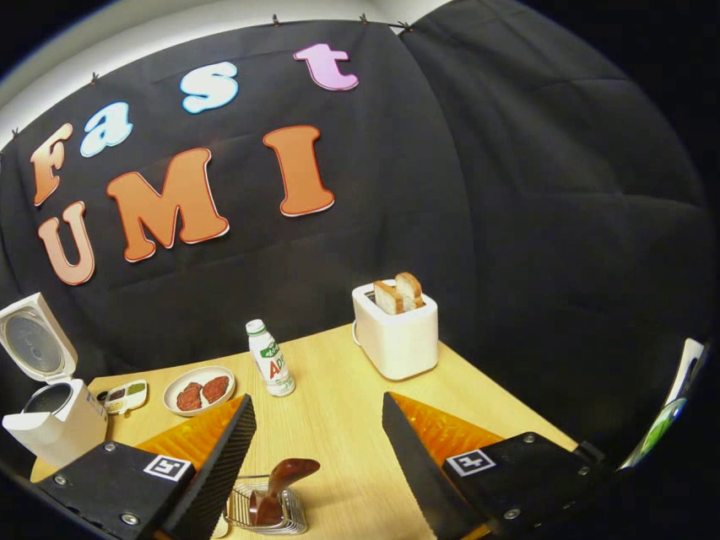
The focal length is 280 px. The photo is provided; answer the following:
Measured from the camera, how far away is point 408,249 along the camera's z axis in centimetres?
85.7

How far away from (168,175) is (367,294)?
65.3cm

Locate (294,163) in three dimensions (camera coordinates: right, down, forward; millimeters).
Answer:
(-174, -343, 696)

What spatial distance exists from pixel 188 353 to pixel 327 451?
64.4 cm

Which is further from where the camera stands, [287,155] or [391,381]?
[287,155]

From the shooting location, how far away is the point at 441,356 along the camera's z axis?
1.703 feet

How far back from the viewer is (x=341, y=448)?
12.64 inches

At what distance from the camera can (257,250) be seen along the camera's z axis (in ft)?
2.351

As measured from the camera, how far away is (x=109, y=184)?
51.5cm

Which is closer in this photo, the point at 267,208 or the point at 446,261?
the point at 267,208

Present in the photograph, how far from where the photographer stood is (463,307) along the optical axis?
984 mm

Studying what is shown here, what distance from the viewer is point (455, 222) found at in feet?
2.938

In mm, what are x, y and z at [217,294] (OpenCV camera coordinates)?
(-410, 78, 706)

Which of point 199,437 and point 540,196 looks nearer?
point 199,437

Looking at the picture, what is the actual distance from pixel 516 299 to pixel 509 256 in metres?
0.163

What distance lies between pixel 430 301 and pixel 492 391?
0.710 feet

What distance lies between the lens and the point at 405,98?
760mm
